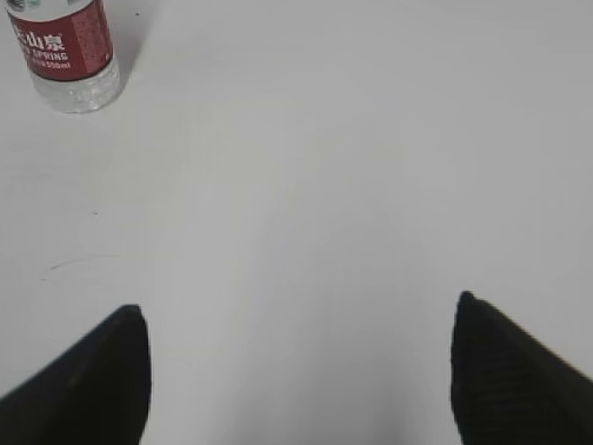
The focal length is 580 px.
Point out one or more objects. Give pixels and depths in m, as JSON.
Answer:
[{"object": "bottle", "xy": [58, 35], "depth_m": 0.393}]

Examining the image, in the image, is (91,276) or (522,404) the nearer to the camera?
(522,404)

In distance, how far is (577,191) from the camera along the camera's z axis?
1.427ft

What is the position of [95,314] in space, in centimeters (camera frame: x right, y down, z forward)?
(-12.3, 5.7, 35.8)

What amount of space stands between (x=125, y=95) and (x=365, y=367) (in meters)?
0.291

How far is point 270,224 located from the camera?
40.4 centimetres

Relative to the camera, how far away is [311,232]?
40.1 centimetres

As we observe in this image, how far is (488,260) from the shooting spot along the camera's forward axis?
394 mm

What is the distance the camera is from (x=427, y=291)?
37.8 cm

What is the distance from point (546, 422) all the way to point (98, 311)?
320 millimetres

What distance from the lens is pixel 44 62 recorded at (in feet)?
1.347

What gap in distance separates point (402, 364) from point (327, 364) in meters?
0.046

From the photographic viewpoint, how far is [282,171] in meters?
0.433

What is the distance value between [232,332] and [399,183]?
6.70 inches

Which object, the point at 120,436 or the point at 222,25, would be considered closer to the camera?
the point at 120,436

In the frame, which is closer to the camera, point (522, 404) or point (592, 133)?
point (522, 404)

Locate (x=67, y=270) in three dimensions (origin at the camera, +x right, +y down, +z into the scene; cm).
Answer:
(-14.6, 3.1, 37.5)

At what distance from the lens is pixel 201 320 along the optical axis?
14.12 inches
